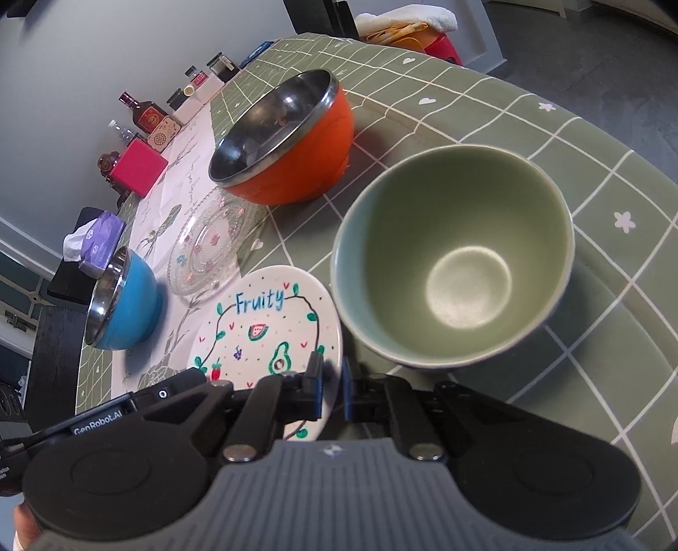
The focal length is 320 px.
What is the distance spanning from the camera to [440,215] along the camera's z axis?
0.15 m

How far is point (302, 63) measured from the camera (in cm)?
45.9

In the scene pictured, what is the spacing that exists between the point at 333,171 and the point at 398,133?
0.07 metres

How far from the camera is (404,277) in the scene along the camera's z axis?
15.7 cm

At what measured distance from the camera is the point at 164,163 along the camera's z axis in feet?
2.31

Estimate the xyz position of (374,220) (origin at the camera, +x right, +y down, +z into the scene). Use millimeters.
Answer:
(19, -30, 147)

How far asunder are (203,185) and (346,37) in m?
0.40

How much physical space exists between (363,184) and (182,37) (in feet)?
3.35

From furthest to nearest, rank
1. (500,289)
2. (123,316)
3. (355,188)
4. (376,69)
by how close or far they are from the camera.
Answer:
(376,69) → (123,316) → (355,188) → (500,289)

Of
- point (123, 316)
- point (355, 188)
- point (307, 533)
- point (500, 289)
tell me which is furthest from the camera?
point (123, 316)

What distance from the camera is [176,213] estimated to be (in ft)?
1.50

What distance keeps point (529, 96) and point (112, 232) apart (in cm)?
86.7

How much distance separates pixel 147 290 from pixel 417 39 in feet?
3.02

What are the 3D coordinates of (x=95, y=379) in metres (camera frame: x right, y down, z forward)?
(-0.406, 0.160, 0.411)

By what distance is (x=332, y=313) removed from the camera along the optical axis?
17.7 cm

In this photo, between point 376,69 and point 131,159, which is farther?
point 131,159

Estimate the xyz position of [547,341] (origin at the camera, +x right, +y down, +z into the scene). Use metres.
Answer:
(0.096, 0.025, 0.118)

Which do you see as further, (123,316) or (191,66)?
(191,66)

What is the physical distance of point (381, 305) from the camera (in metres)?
0.14

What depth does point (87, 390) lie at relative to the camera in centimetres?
42.6

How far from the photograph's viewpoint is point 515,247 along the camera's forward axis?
13.2cm

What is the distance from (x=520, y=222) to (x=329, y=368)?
0.384ft
